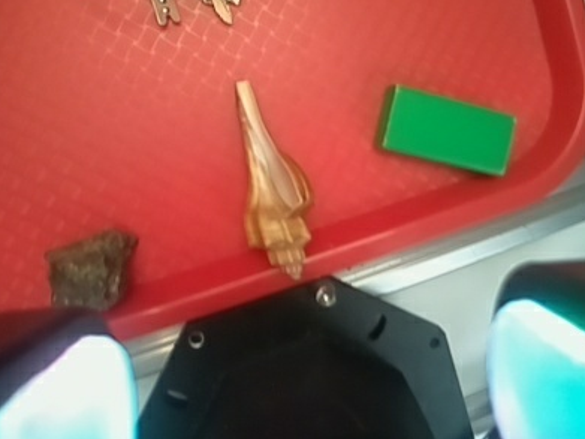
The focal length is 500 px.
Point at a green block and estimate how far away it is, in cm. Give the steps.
Position in the image: (427, 126)
Edge pixels: (382, 115), (510, 147)
Apparent span = sqrt((510 - 382)^2 + (147 - 115)^2) = 132 px
True span: about 6.3 cm
Distance = focal length * true span / apparent span = 500 * 6.3 / 132 = 23.9 cm
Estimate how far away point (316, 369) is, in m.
0.20
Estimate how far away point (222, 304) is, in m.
0.21
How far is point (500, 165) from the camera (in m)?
0.23
